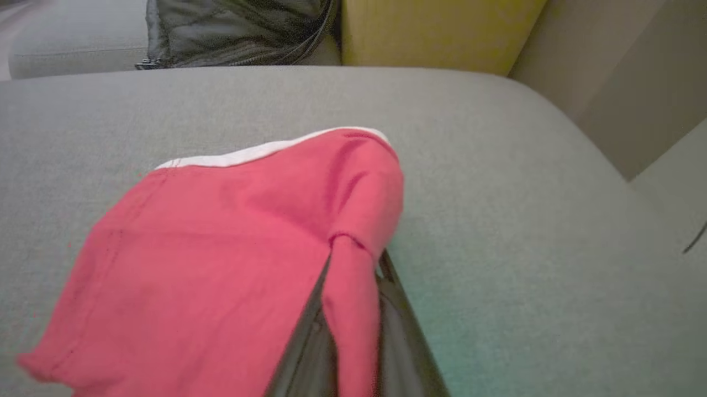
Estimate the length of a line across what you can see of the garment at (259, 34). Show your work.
True size ≈ 26.5 cm
Edges: (148, 34), (325, 34)
Apparent size = 325 - 148 = 177 px
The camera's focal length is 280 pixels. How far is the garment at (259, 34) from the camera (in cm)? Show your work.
Distance = focal length · true size / apparent size = 280 · 26.5 / 177 = 41.9 cm
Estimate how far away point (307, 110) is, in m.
0.283
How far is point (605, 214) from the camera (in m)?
0.234
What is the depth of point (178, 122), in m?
0.253
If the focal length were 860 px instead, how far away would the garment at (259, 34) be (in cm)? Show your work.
Distance = focal length · true size / apparent size = 860 · 26.5 / 177 = 128.8 cm
